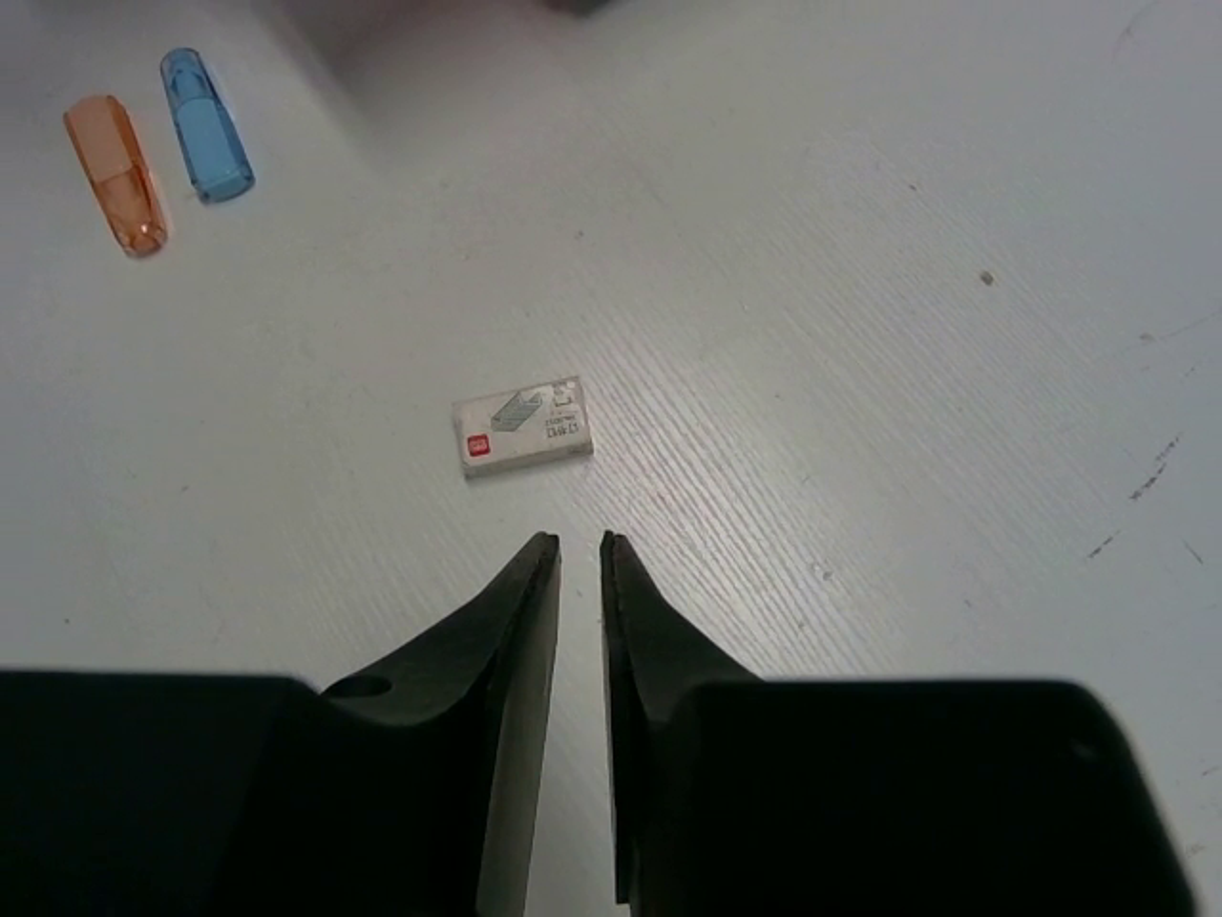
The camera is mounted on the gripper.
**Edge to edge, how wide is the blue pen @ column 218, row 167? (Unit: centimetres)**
2.6 centimeters

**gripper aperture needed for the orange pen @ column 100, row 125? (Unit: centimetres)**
2.4 centimeters

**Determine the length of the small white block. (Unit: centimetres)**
5.3 centimeters

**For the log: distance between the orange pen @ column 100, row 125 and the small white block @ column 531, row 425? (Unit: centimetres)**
26.0 centimeters

